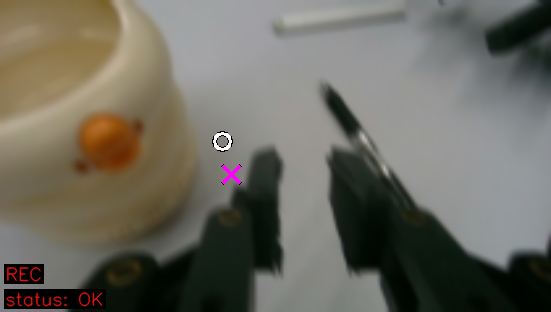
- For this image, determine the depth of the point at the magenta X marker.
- Approximately 189 mm.
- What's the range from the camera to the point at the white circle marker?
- Approximately 202 mm.
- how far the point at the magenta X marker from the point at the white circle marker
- Approximately 28 mm.
